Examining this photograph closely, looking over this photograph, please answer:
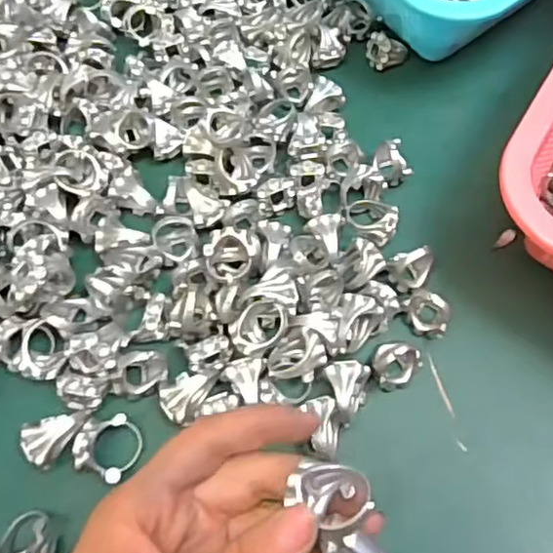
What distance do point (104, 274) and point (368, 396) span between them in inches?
5.18

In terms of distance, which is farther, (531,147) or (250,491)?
(531,147)

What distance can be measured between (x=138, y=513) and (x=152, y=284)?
122mm

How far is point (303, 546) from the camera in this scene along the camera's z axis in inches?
7.37

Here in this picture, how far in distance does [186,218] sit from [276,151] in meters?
0.062

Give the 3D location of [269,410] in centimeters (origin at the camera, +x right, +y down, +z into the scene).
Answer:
(0.0, 4.2, 21.8)

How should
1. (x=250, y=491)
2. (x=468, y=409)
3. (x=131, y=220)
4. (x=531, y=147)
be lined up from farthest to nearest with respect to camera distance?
1. (x=131, y=220)
2. (x=468, y=409)
3. (x=531, y=147)
4. (x=250, y=491)

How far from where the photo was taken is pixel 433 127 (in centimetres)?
34.2

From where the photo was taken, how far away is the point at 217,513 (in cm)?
22.5

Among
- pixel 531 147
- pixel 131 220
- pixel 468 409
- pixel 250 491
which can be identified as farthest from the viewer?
pixel 131 220

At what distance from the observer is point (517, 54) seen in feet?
1.145

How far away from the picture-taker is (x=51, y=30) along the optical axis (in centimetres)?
35.8

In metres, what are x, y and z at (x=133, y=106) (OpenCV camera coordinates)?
(-0.075, -0.093, 0.335)

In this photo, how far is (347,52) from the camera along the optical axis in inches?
14.10

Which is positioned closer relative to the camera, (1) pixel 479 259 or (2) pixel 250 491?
(2) pixel 250 491

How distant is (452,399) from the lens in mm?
286

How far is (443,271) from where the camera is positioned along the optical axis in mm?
309

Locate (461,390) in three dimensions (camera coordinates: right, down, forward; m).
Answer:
(0.086, 0.050, 0.287)

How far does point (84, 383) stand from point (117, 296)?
0.038m

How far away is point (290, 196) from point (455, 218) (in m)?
0.090

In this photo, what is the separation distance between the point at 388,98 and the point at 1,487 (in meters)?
0.264

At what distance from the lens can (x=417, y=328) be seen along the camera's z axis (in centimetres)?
29.4
